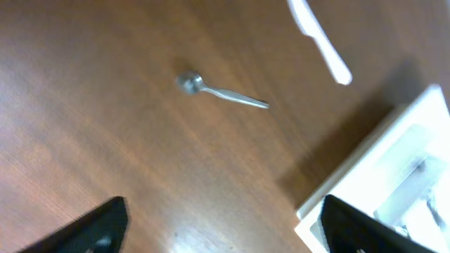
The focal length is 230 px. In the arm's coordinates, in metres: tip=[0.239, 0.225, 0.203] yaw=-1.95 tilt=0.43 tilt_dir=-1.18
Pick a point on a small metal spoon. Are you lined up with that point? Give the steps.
Small metal spoon: pixel (190, 80)
Spot straight below the gripper: (172, 127)
Gap right in the image ≈ 0.023 m
Gap up in the image ≈ 0.061 m
Image right, in the arm's axes = (cos(yaw), sin(yaw)) = (cos(-1.95), sin(-1.95)) = (-0.370, -0.929)
Image up, in the arm's axes = (-sin(yaw), cos(yaw)) = (0.929, -0.370)
Move = gap right · image right + gap up · image up = 0.023 · (-0.370, -0.929) + 0.061 · (0.929, -0.370) = (0.048, -0.044) m
Goal = tip + move = (0.239, 0.225) + (0.048, -0.044) = (0.287, 0.181) m
Length of the move = √(0.048² + (-0.044)²) = 0.065 m
Lined up (within 0.02 m)? 0.065 ≥ 0.02, so no
